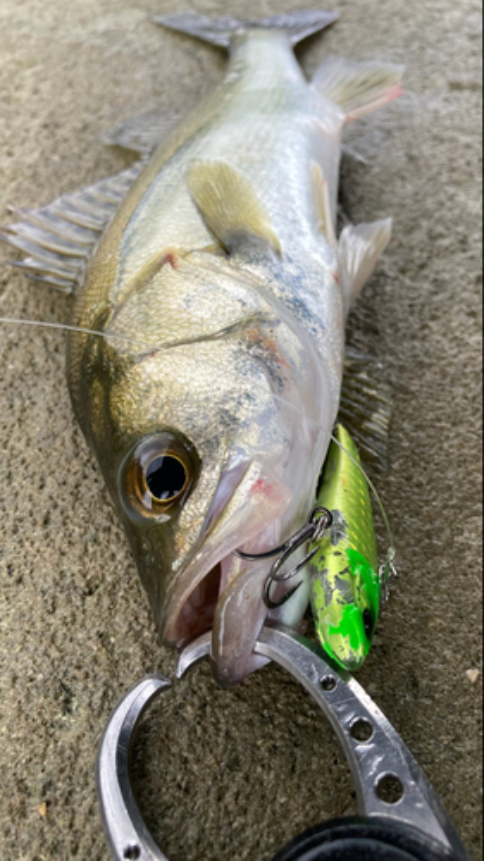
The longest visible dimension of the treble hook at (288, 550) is 25 millimetres.
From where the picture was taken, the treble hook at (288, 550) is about 203 millimetres away.
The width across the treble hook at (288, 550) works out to 16 millimetres.
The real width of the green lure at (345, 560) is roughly 15 millimetres.
